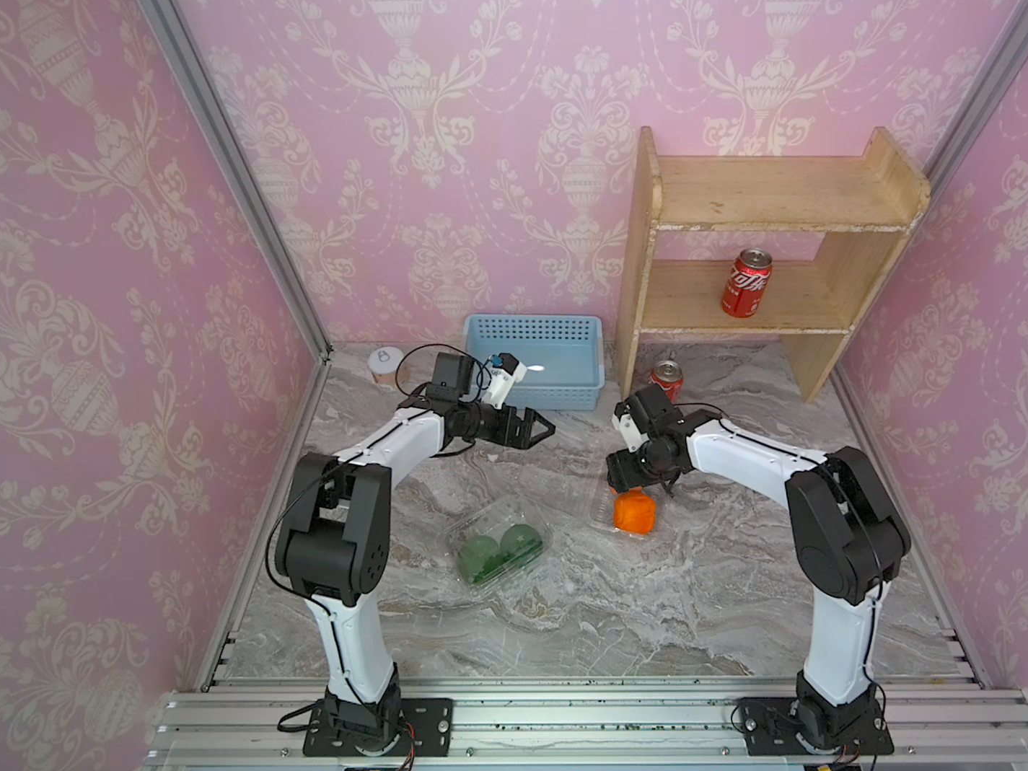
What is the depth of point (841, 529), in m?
0.516
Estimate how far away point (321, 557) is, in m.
0.513
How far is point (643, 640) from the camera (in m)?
0.830
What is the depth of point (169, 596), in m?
0.784
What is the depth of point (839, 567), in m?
0.509
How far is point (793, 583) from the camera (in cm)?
88.6
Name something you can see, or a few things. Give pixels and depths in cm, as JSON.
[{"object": "red cola can on shelf", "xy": [742, 298], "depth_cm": 94.9}, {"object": "wooden two-tier shelf", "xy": [817, 306], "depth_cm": 99.8}]
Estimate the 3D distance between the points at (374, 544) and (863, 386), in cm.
109.0
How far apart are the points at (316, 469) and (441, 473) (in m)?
0.495
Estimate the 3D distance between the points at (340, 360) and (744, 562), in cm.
94.7
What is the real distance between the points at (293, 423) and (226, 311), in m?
0.313
